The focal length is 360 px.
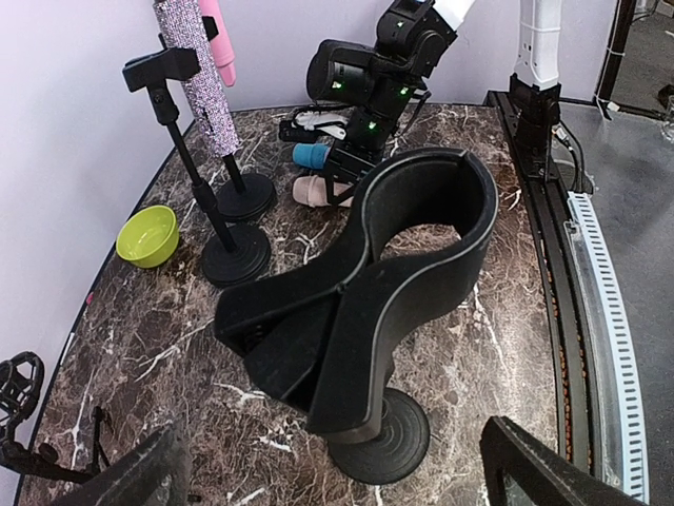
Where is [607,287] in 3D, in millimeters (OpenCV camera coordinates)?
(390, 45, 401)

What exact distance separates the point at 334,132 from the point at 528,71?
32.6cm

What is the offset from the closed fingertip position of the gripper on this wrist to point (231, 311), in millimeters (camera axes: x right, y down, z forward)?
(-29, -39, 2)

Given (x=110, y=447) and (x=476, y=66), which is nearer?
(x=110, y=447)

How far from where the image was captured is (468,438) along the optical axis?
13.17 inches

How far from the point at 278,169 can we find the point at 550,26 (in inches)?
20.37

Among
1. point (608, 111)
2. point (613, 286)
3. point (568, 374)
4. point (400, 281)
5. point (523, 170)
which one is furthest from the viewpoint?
point (608, 111)

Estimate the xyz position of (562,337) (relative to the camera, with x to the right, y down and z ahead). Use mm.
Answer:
(294, 104, 379)

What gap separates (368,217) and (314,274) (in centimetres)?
2.5

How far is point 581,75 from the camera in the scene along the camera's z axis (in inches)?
24.56

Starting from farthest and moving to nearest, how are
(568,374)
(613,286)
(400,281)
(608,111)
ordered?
(608,111) → (613,286) → (568,374) → (400,281)

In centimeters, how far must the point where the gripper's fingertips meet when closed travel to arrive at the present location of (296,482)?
30.8

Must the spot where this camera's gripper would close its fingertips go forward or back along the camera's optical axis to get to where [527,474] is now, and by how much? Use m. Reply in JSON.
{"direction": "back", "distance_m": 0.027}

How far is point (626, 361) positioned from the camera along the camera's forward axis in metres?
0.34

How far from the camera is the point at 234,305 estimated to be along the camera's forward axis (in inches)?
3.76

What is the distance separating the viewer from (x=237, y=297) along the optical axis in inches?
3.80

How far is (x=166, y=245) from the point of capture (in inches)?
20.15

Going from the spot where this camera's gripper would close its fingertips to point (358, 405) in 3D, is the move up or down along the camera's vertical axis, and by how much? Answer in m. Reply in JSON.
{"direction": "up", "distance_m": 0.021}

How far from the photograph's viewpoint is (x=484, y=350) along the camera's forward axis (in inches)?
15.35

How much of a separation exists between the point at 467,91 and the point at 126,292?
821mm

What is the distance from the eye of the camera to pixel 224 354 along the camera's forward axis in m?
0.44

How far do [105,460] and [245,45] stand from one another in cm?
85.4

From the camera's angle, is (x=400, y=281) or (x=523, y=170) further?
(x=523, y=170)

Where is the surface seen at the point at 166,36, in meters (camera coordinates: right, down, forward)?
(-0.150, -0.202, 0.270)

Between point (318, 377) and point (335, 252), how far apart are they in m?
0.04

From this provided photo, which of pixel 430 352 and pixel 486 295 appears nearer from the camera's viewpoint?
pixel 430 352

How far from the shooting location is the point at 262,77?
81.0 centimetres
